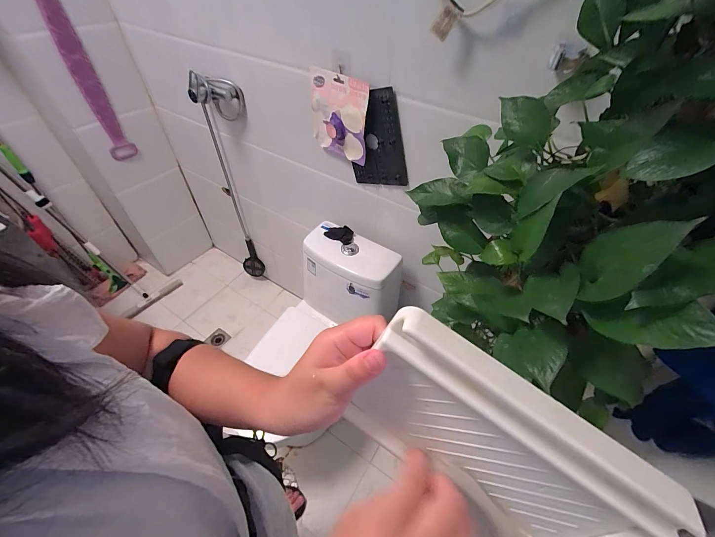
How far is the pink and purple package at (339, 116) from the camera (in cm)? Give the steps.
Edges: (312, 68), (364, 165)
Real span ≈ 31.6 cm
Span in the image = √((364 − 312)² + (165 − 68)²) = 110 px
Focal length ≈ 310 px
Distance from the camera = focal length × real span ÷ span in the image = 310 × 31.6 ÷ 110 = 89.1 cm
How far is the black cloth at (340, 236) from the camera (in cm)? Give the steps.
Edges: (325, 228), (353, 240)
Real span ≈ 10.8 cm
Span in the image = √((353 − 325)² + (240 − 228)²) = 30 px
Distance from the camera = focal length × real span ÷ span in the image = 310 × 10.8 ÷ 30 = 111.6 cm
